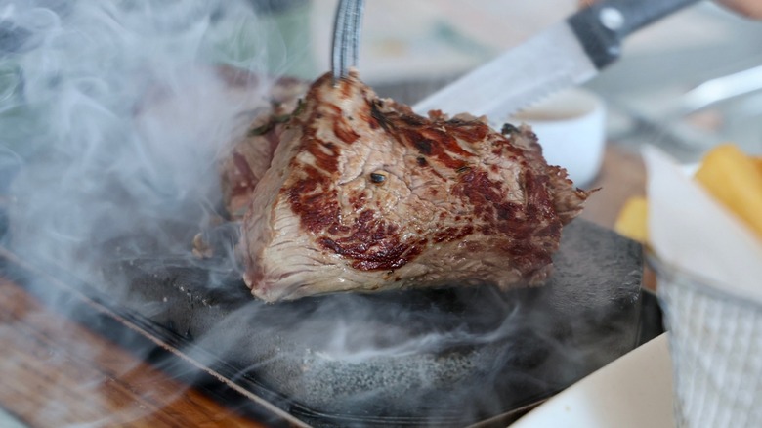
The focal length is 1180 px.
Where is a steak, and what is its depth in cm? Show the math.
Location: (396, 198)
Endpoints: (229, 190), (580, 204)
Span in the image = √((580 − 229)² + (204 − 190)²) = 351 px
Actual span ≈ 11.8 cm
Distance from the camera = focal length × actual span / span in the image = 1180 × 11.8 / 351 = 39.7 cm
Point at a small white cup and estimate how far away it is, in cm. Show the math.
Location: (570, 131)
Endpoints: (551, 96), (595, 177)
Span in the image = √((595 − 551)² + (177 − 96)²) = 92 px
Actual span ≈ 4.4 cm
Distance from the camera = focal length × actual span / span in the image = 1180 × 4.4 / 92 = 56.4 cm
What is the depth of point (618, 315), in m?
0.41
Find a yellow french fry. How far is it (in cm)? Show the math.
Location: (633, 220)
Endpoints: (632, 238), (635, 196)
Span in the image = √((635 − 632)² + (238 − 196)²) = 42 px
Actual span ≈ 1.6 cm
Distance from the camera = focal length × actual span / span in the image = 1180 × 1.6 / 42 = 45.0 cm
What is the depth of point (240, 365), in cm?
39.9
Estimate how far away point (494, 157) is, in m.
0.40
